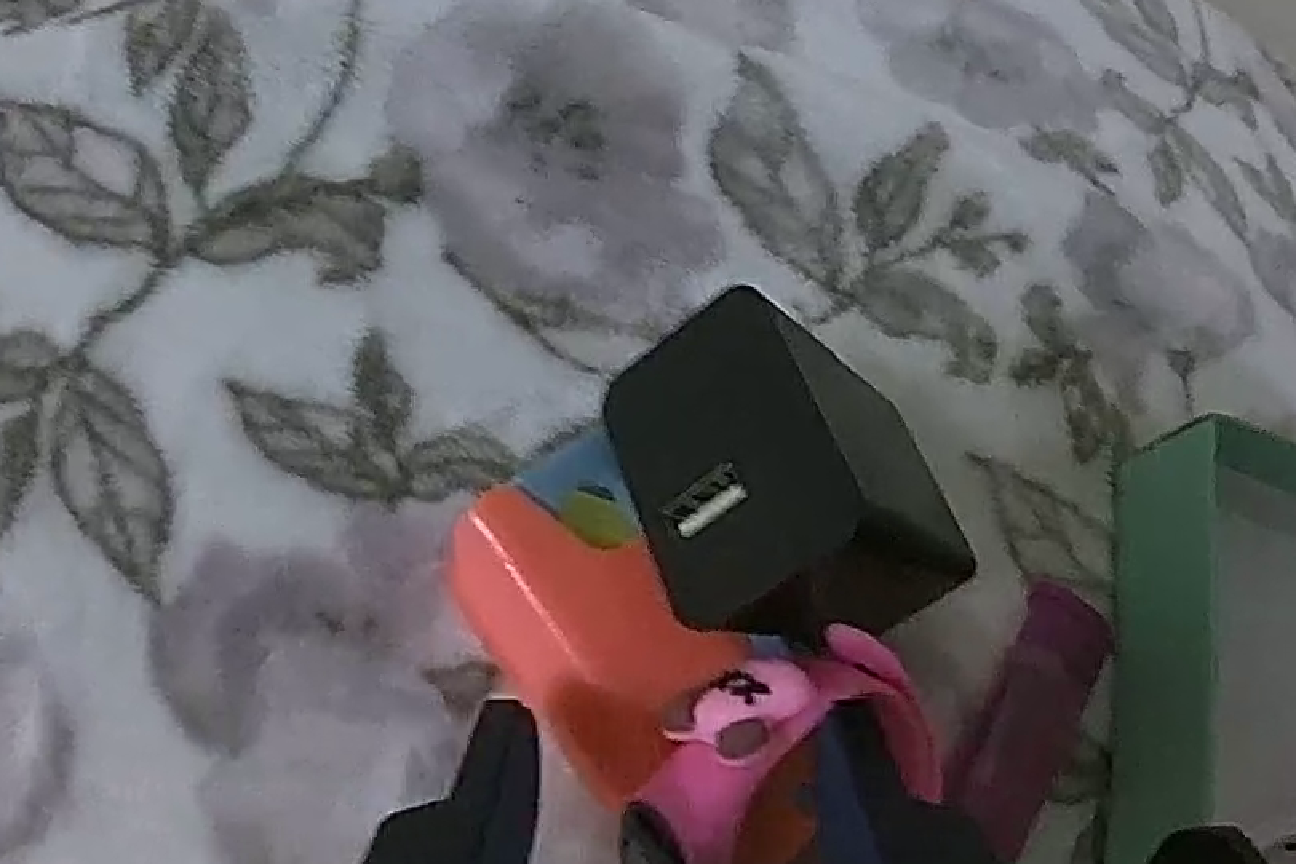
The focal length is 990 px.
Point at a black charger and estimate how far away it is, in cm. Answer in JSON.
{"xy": [791, 508], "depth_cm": 12.6}
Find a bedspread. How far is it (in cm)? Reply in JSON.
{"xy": [18, 155], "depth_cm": 15.3}
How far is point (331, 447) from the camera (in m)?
0.16
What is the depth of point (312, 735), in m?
0.14
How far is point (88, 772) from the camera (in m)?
0.13
